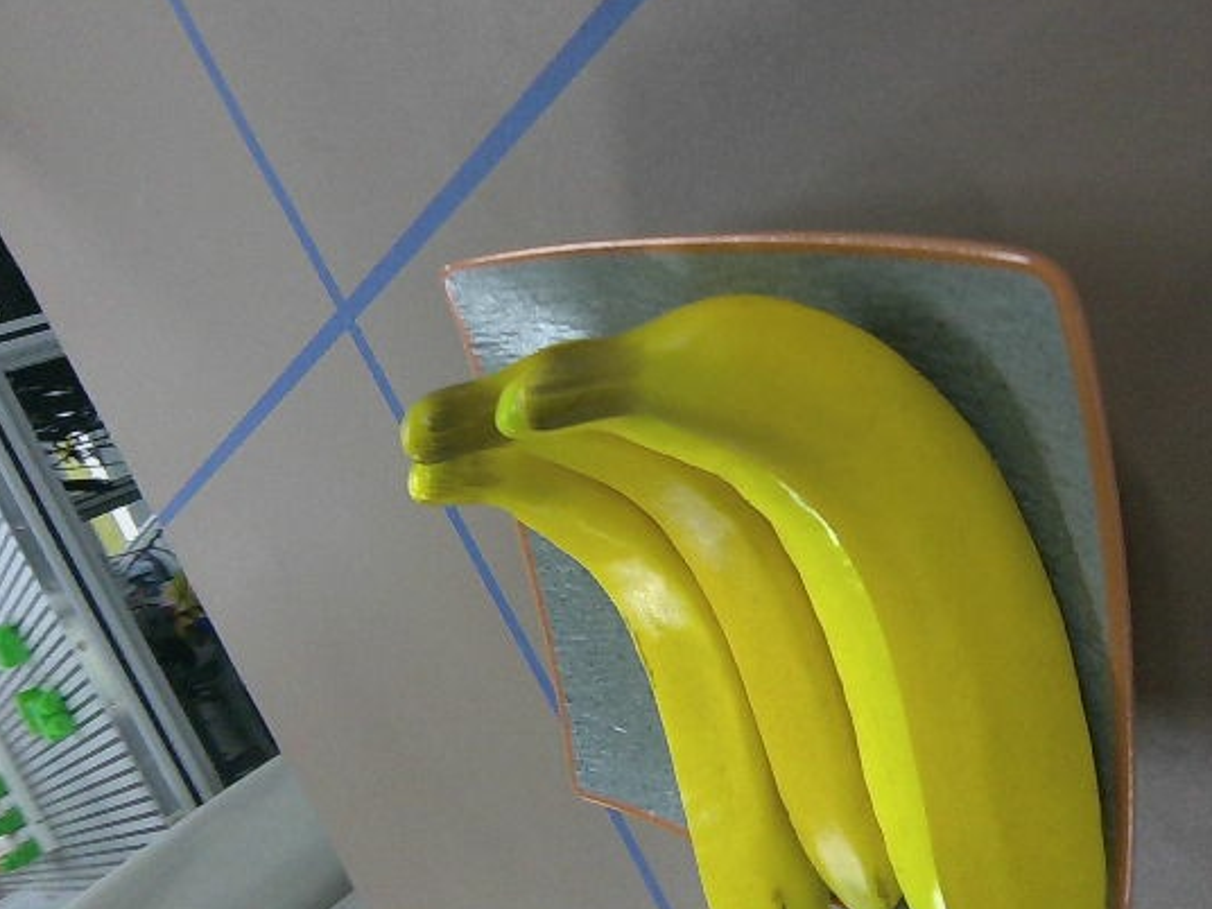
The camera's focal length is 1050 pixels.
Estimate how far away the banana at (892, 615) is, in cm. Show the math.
Physical size ≈ 16.4 cm
Edge pixels: (648, 324), (1104, 868)
Size in pixels = √((1104 - 648)² + (868 - 324)²) = 710 px
Depth = focal length × physical size / size in pixels = 1050 × 16.4 / 710 = 24.3 cm
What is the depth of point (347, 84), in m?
0.440
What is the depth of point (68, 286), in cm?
74.8
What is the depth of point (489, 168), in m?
0.401
